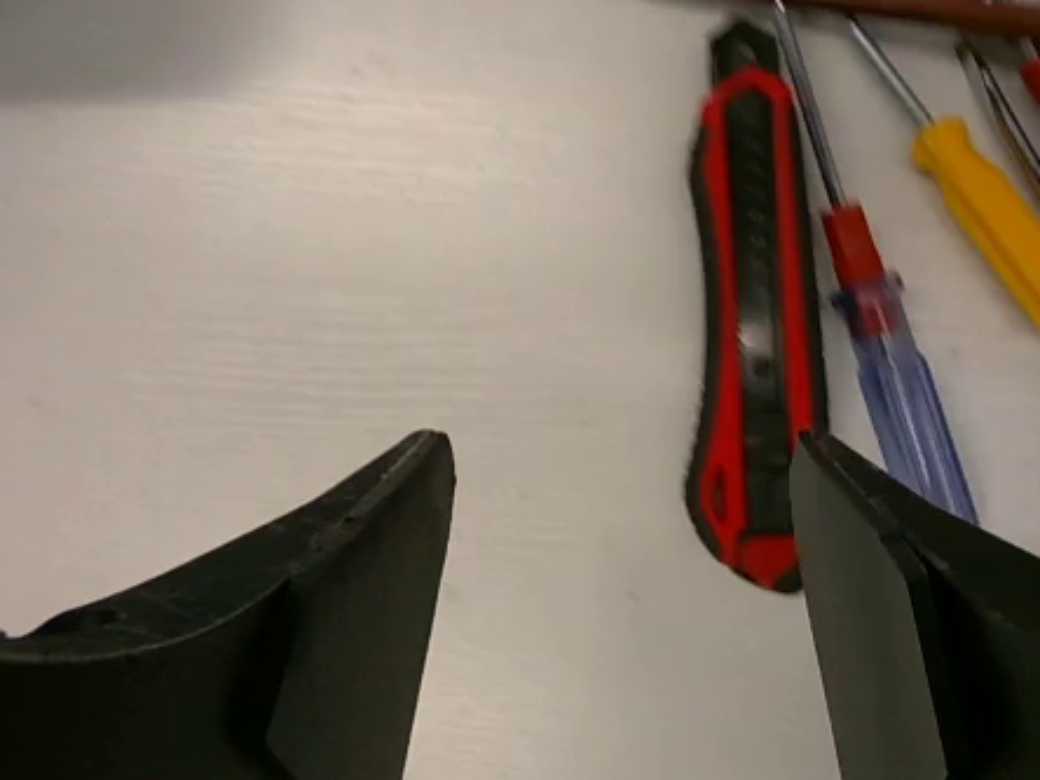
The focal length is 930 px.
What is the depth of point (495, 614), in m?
0.273
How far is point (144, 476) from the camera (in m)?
0.281
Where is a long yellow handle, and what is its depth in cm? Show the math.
Pixel: (987, 204)
Edge pixels: (977, 245), (1030, 206)
Size in pixels = sqrt((1030 - 977)^2 + (245 - 206)^2) = 66 px
Physical size: about 1.7 cm
Depth = focal length * physical size / size in pixels = 930 * 1.7 / 66 = 24.0 cm
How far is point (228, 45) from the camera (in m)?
0.282
